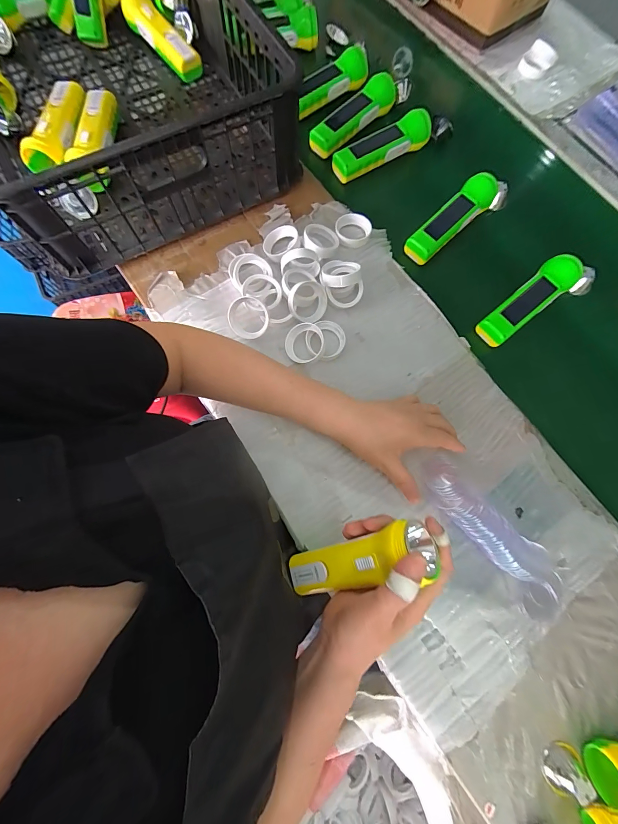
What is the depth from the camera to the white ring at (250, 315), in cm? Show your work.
Opposite edges: (248, 296), (248, 340)
True span parallel to the image plane: about 5.9 cm
Span in the image = 340 - 296 = 44 px
Focal length: about 310 px
Distance from the camera = focal length * true span / span in the image = 310 * 5.9 / 44 = 41.6 cm
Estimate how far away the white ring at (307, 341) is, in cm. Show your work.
Opposite edges: (304, 323), (304, 364)
True span parallel to the image plane: about 5.6 cm
Span in the image = 364 - 323 = 41 px
Distance from the camera = focal length * true span / span in the image = 310 * 5.6 / 41 = 42.3 cm
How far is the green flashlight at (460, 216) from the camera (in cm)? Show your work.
Opposite edges: (413, 262), (498, 179)
True span parallel to the image plane: about 17.5 cm
Span in the image = sqrt((498 - 413)^2 + (262 - 179)^2) = 119 px
Distance from the camera = focal length * true span / span in the image = 310 * 17.5 / 119 = 45.6 cm
